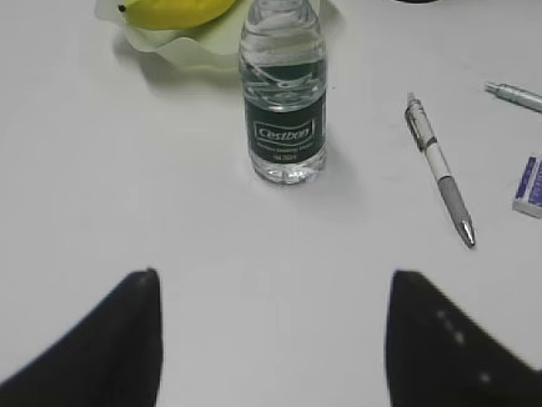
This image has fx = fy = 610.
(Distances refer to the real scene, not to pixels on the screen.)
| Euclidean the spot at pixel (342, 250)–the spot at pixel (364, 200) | 5 cm |
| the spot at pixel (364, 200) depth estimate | 45 cm |
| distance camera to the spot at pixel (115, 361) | 9 cm |
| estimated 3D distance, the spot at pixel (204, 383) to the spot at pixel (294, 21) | 22 cm |
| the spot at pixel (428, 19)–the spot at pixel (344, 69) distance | 11 cm |
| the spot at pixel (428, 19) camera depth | 57 cm |
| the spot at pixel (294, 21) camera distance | 36 cm |
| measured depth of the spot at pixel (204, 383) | 37 cm |
